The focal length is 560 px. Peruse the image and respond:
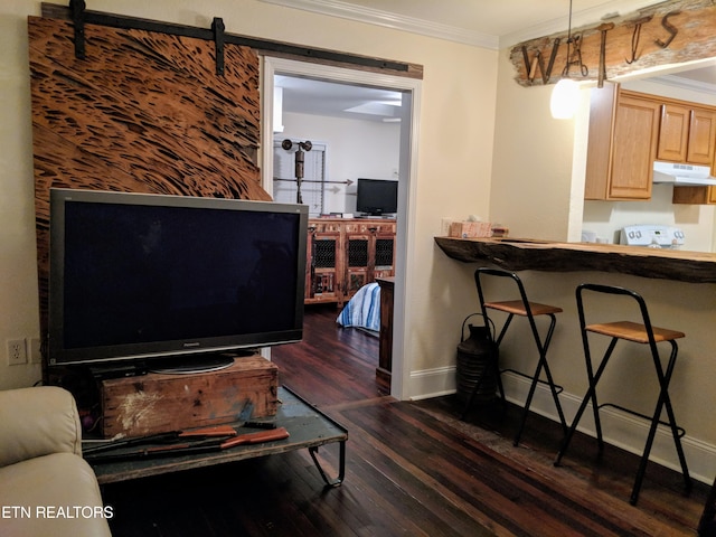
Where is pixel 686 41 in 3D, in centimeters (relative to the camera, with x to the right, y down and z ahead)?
(154, -106, 262)

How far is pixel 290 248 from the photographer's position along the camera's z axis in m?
2.65

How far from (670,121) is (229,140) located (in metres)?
3.18

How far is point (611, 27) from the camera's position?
295 centimetres

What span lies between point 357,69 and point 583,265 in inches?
65.7

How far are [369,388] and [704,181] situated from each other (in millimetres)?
3013

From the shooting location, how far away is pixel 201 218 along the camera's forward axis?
7.97 feet

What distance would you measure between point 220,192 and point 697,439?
2646 mm

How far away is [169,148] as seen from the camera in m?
2.72

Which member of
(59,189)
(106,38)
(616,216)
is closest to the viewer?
(59,189)

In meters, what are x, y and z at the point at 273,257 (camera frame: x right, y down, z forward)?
(-0.40, -0.05, 2.62)

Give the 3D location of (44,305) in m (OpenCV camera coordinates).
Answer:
(-1.43, 0.17, 2.55)

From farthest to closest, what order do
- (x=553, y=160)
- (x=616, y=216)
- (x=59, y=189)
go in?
(x=616, y=216) → (x=553, y=160) → (x=59, y=189)

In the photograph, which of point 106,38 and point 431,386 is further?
point 431,386

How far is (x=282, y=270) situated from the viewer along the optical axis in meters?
2.65

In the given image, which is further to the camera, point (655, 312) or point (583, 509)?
point (655, 312)

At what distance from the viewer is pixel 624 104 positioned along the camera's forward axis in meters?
3.75

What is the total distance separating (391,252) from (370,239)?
0.33m

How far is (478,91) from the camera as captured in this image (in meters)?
3.68

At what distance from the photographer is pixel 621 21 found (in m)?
2.91

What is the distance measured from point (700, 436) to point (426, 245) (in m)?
1.79

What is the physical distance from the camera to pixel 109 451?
2.14 meters
